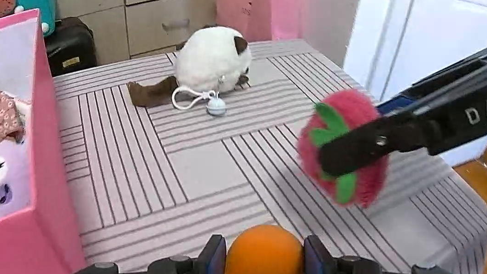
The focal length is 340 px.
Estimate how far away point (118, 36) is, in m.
1.024
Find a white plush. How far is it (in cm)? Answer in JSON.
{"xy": [209, 62], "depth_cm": 33.8}
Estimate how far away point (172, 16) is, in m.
1.095
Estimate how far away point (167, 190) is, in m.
0.276
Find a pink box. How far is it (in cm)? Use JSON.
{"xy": [22, 261], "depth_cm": 12.8}
